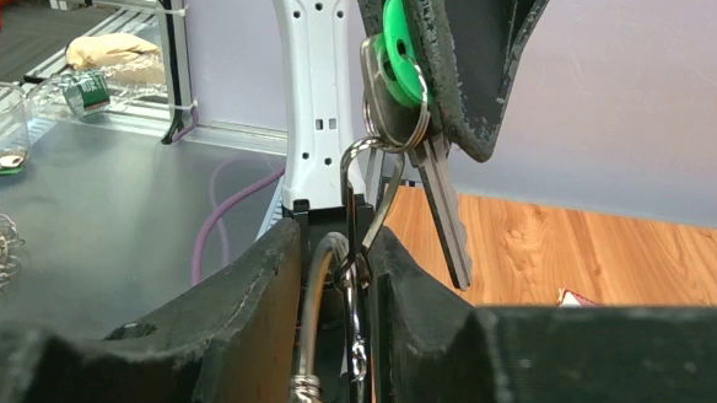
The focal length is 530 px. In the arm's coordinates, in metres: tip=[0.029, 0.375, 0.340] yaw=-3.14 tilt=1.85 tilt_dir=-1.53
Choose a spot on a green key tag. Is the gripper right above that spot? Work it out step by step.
Green key tag: at (400, 79)
Where the gripper would land: (333, 232)
Error right in the image ≈ 0.009 m
Error up in the image ≈ -0.023 m (measured in the arm's xy plane; from this camera angle, the point appears above the landing spot)
Image right, in the arm's axes = (cos(yaw), sin(yaw)) = (cos(-3.14), sin(-3.14)) = (-1.000, -0.002)
Image up, in the arm's axes = (-sin(yaw), cos(yaw)) = (0.002, -1.000)
Move = error right × image right + error up × image up = 0.009 × (-1.000, -0.002) + (-0.023) × (0.002, -1.000) = (-0.009, 0.023) m
Target = tip + move = (0.029, 0.375) + (-0.009, 0.023) = (0.020, 0.398) m
Distance to move = √((-0.009)² + 0.023²) = 0.025 m
Lined up (within 0.02 m)? 0.025 ≥ 0.02, so no
